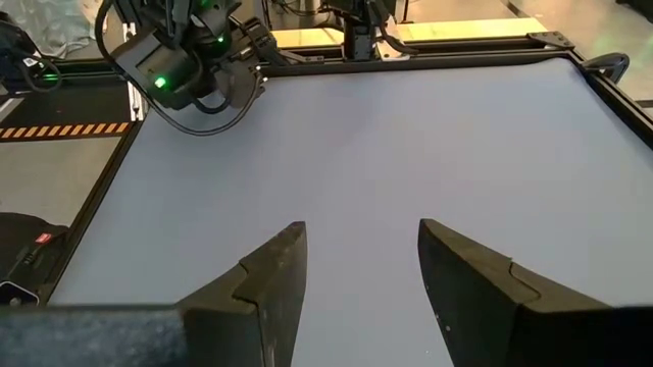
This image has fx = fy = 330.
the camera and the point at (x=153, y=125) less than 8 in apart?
nope

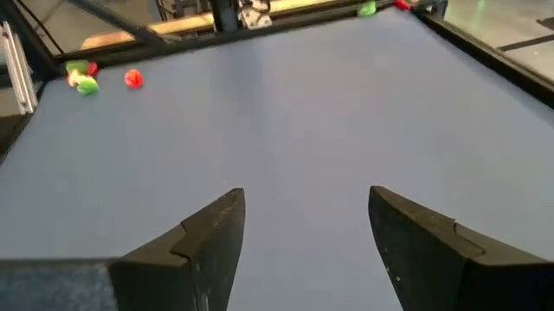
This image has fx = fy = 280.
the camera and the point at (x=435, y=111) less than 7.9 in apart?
nope

